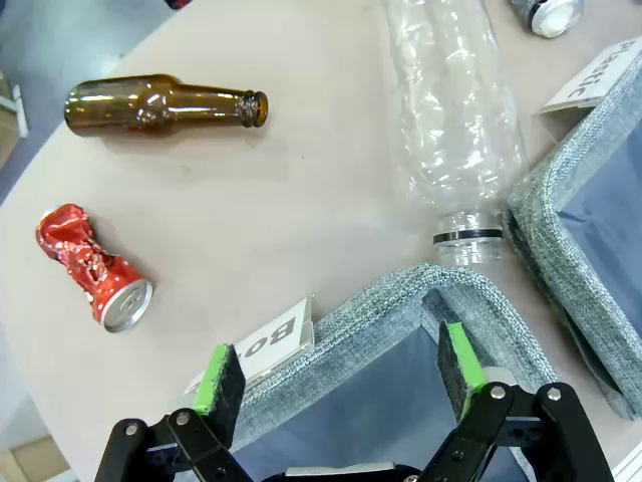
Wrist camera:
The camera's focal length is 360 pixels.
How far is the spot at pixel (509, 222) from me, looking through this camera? About 8.8 inches from the camera.
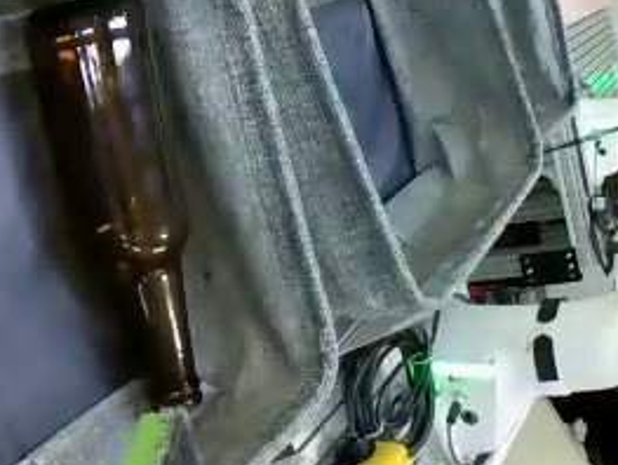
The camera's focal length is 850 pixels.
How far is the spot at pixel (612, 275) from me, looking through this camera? About 83.3 inches from the camera.
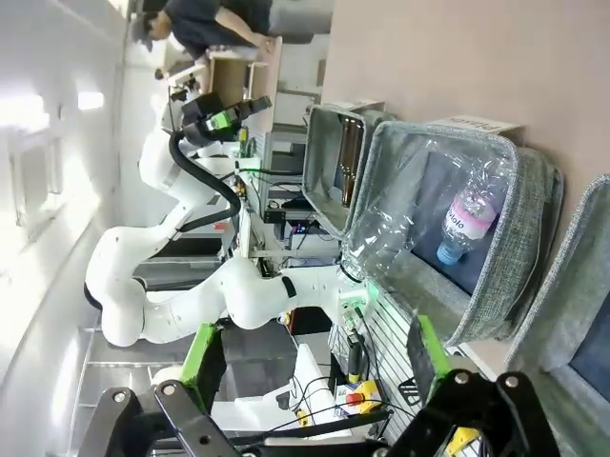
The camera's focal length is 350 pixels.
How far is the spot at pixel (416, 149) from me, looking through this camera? About 20.3 inches from the camera.
